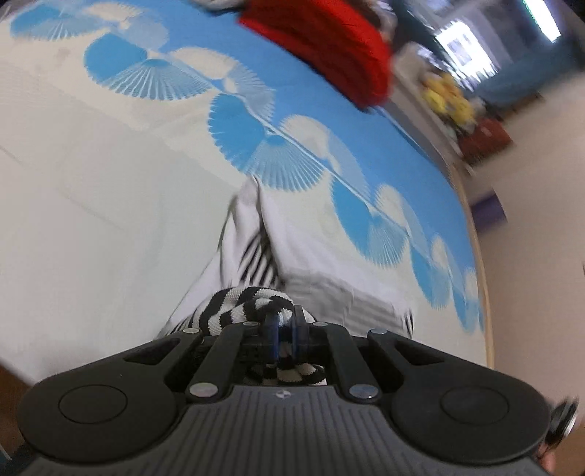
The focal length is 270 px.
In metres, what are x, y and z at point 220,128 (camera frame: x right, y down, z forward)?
(-0.114, -0.206, 0.432)

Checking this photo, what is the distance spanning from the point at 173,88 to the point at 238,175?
21.3 centimetres

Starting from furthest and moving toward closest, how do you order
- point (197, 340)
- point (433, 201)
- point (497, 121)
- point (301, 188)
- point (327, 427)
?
point (497, 121) → point (433, 201) → point (301, 188) → point (197, 340) → point (327, 427)

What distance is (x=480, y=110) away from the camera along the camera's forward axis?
1.440 meters

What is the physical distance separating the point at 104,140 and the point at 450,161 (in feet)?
5.914

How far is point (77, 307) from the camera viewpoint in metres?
0.223

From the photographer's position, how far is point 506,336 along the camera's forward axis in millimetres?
1088

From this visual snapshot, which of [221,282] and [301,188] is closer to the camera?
[221,282]

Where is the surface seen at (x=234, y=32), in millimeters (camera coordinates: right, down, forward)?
(-148, -612, 587)

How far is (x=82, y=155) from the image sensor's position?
10.59 inches

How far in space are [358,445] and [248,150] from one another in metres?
0.472

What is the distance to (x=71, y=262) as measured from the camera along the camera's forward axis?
23.3 cm

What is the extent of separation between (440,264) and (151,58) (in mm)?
989

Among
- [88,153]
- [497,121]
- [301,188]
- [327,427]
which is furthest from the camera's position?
[497,121]

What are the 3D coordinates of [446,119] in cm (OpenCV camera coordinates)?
(99.7, -79.6, 133.9)

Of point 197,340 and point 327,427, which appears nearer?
point 327,427

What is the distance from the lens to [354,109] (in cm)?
83.3

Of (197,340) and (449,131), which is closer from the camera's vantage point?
(197,340)

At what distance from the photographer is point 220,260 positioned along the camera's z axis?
1.152 ft

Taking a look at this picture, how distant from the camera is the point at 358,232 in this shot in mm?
575

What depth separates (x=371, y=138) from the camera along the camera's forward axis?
0.818 metres

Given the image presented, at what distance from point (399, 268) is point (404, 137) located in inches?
29.05

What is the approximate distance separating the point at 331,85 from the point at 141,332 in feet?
2.930
